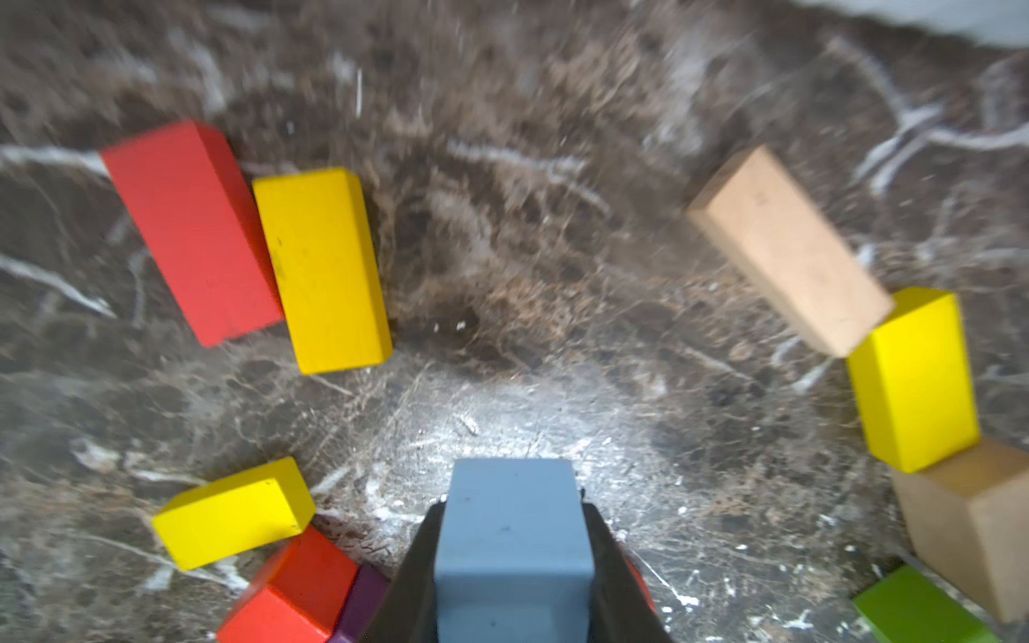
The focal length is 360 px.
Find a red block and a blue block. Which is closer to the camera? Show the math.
Red block: at (177, 175), depth ≈ 10.8 cm
Blue block: at (512, 554), depth ≈ 6.9 cm
Compare the depths: 6.9 < 10.8
Answer: blue block
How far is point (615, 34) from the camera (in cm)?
11.8
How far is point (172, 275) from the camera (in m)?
0.113
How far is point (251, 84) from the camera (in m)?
0.117
